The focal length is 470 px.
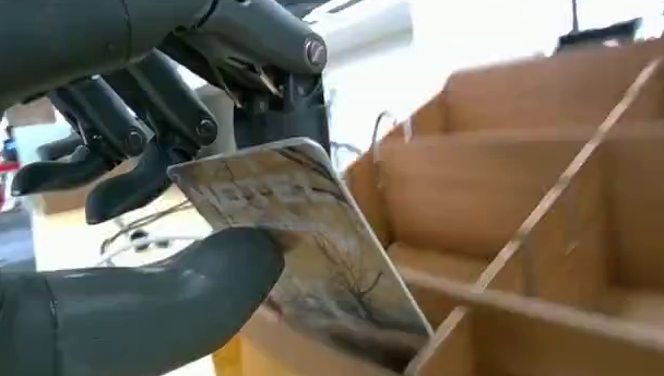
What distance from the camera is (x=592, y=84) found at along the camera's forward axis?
0.709 feet

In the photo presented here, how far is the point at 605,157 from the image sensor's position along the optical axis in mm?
166

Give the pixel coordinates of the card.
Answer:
(305,241)

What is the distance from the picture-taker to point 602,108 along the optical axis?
0.215 meters

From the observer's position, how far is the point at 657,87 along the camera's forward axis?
0.193m

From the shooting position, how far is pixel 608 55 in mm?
209

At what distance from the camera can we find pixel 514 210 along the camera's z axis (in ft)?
0.664

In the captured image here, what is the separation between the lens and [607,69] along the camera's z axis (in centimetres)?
21.0
